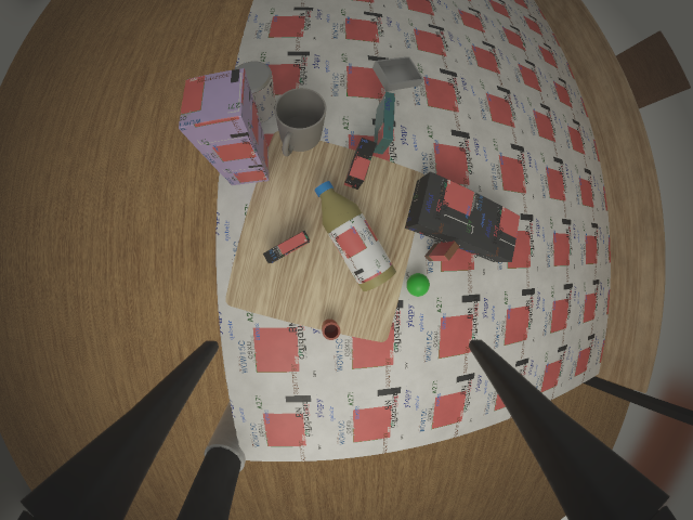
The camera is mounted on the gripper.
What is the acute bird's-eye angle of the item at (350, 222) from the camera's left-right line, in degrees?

59

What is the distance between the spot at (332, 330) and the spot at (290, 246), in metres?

0.171

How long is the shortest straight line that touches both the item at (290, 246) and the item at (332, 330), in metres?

0.132

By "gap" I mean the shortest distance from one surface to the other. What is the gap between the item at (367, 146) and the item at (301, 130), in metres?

0.069

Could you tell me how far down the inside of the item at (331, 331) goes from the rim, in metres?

0.031

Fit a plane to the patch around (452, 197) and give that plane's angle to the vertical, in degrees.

90

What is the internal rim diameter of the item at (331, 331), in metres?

0.024

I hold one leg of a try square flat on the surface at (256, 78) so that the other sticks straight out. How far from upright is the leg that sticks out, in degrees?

0

